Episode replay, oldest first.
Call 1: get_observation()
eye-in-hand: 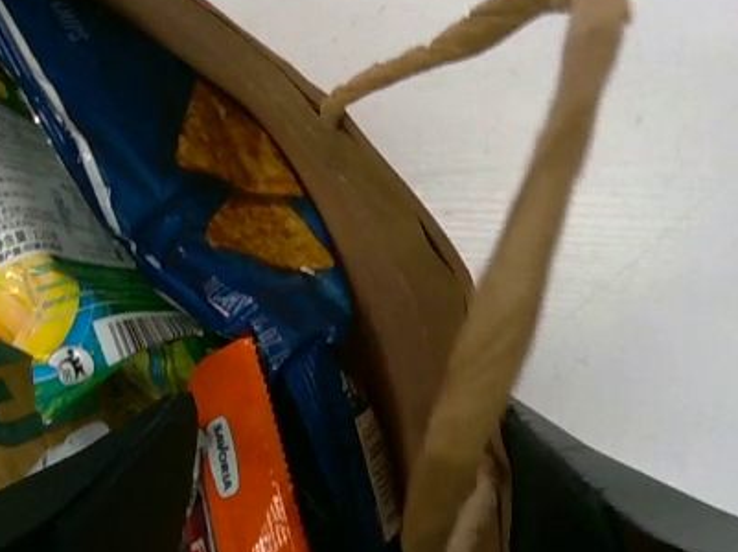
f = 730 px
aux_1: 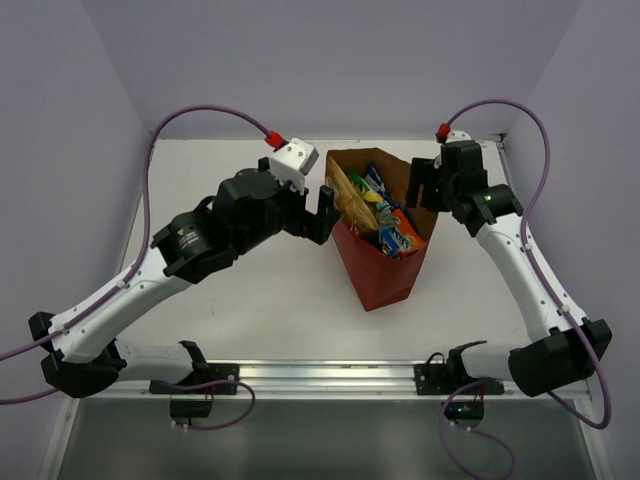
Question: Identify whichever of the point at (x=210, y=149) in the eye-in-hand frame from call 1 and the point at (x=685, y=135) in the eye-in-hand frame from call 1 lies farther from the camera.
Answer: The point at (x=685, y=135) in the eye-in-hand frame from call 1.

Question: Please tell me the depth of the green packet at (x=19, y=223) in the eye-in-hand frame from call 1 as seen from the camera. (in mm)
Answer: 192 millimeters.

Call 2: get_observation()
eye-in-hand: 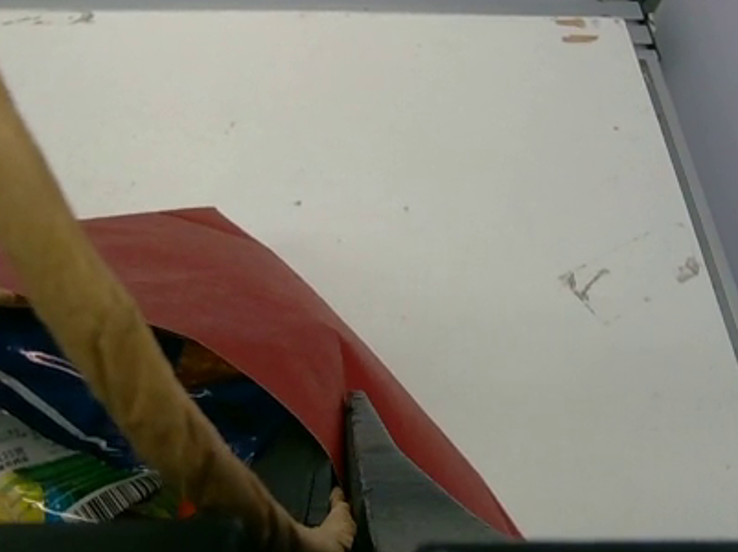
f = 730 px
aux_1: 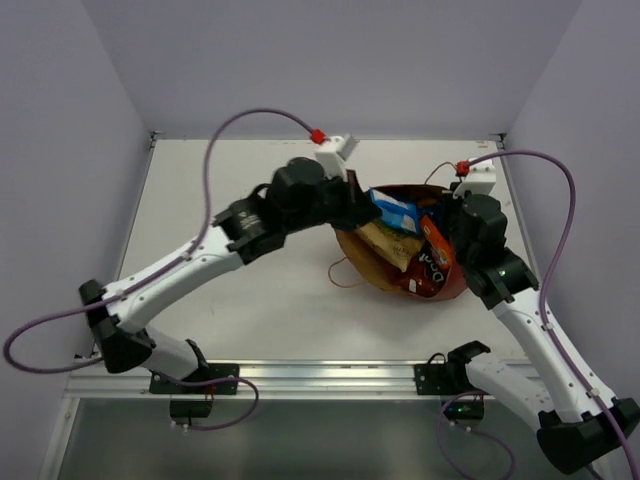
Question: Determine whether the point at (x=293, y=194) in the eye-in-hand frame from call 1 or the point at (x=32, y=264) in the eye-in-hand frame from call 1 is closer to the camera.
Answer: The point at (x=32, y=264) in the eye-in-hand frame from call 1.

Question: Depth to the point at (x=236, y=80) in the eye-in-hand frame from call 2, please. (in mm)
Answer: 551 millimeters.

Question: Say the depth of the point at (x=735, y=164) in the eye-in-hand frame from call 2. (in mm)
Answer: 571 millimeters.

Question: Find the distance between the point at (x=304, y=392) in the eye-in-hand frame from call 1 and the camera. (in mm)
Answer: 199 millimeters.

